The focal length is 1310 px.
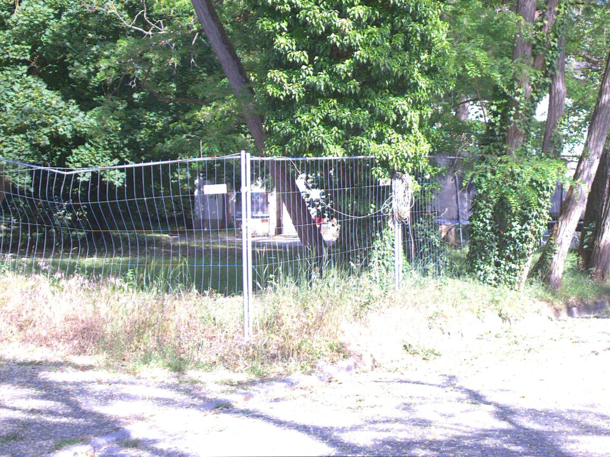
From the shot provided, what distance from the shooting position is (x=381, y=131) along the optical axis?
50.0ft

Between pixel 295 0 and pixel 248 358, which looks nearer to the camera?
pixel 248 358

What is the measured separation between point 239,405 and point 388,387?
172cm

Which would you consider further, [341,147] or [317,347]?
[341,147]

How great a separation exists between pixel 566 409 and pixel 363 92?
5.91 metres

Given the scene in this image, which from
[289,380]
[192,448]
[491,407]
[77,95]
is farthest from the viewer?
[77,95]

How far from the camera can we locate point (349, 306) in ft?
42.7

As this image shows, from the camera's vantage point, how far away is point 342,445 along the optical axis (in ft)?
27.4

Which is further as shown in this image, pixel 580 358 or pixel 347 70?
pixel 347 70

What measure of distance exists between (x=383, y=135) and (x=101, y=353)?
4.42m

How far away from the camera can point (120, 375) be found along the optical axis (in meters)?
11.7

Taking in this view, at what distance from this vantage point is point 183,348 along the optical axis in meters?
12.6

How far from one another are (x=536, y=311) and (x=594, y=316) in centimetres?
210

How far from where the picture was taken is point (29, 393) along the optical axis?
1060 cm

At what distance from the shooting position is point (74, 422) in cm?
945

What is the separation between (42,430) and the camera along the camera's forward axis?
910 centimetres

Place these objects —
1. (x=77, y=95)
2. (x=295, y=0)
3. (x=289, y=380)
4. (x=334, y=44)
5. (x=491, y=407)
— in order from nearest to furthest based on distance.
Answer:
(x=491, y=407), (x=289, y=380), (x=295, y=0), (x=334, y=44), (x=77, y=95)

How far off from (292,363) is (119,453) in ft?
12.7

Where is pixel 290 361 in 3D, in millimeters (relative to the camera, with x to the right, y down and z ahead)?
(-138, 1234, 12235)

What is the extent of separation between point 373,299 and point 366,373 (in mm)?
1841

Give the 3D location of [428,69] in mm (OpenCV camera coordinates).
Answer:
(1438, -1838, 15182)

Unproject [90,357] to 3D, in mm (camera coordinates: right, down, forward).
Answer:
(-2096, 1257, 12806)

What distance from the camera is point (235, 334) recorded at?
1284cm
